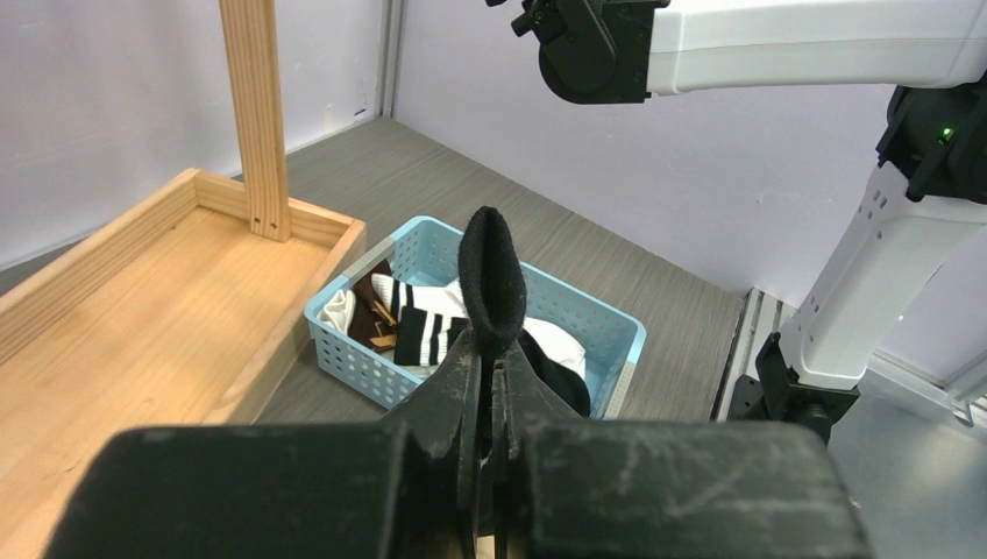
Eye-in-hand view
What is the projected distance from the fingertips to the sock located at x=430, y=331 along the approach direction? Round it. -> 21 cm
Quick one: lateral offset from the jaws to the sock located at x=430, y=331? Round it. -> Left 6 cm
